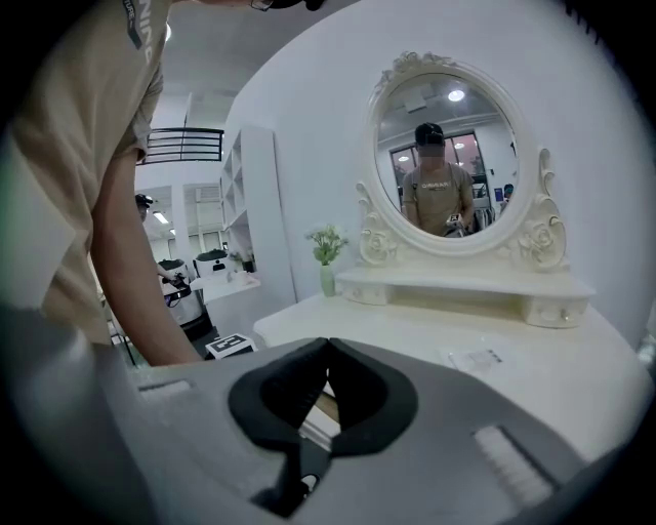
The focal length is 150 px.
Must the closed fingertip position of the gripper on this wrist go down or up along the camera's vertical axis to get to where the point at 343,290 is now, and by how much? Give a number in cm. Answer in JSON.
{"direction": "down", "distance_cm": 5.8}

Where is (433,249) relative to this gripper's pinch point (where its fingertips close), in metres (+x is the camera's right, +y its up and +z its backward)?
(0.332, 0.087, -0.317)

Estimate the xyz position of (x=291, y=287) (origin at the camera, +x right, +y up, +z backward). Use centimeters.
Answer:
(-27.4, -20.8, -116.3)

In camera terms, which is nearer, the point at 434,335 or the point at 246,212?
the point at 434,335

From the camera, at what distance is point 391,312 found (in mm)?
427

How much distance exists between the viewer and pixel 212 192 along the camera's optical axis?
272.3 centimetres

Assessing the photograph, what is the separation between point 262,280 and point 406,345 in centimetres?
95.2

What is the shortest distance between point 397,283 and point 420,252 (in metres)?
0.143

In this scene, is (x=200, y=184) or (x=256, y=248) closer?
(x=256, y=248)

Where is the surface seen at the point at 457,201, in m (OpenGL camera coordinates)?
(0.403, 0.183, -0.380)

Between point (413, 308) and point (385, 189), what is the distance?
41.2cm

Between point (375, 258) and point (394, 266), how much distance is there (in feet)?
0.252

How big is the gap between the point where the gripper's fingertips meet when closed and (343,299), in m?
0.479

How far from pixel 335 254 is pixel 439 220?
384 mm

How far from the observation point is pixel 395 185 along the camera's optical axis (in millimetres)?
491

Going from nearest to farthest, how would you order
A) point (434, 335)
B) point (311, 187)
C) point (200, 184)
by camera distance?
point (434, 335) < point (311, 187) < point (200, 184)

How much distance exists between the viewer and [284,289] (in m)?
1.126

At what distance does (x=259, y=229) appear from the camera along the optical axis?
3.244 ft

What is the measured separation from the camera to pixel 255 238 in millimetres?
975

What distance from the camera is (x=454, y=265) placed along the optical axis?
383 millimetres

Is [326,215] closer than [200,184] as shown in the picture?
Yes

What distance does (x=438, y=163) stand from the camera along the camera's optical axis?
0.392m

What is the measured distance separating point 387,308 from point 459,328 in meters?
0.211

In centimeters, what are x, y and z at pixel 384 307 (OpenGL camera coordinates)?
(18.1, -14.7, -46.1)

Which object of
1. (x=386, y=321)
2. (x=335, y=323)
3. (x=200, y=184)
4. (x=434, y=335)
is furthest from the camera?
(x=200, y=184)

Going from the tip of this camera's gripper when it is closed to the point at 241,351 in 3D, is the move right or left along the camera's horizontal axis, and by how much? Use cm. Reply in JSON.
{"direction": "left", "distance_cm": 11.2}

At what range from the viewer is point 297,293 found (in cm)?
116.3
